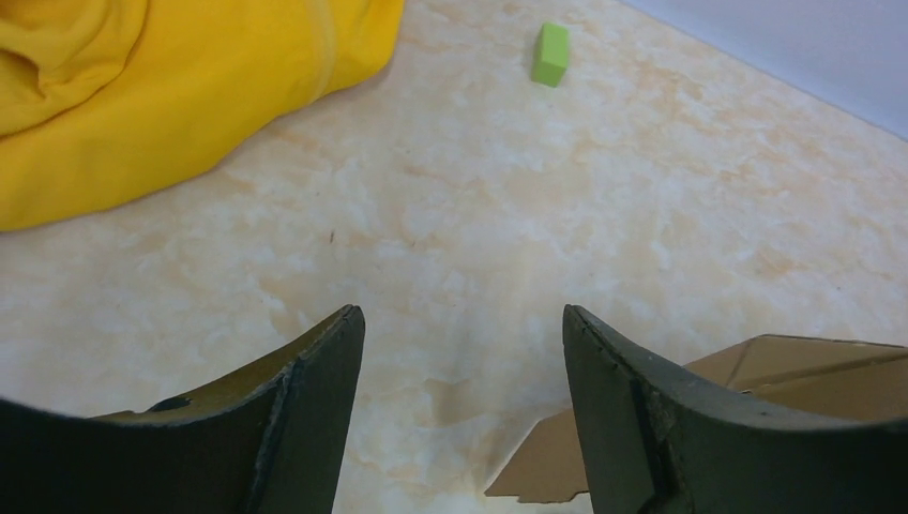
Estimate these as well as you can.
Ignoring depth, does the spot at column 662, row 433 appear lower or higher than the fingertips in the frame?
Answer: lower
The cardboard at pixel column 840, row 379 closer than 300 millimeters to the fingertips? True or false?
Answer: true
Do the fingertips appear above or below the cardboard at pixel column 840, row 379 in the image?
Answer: above
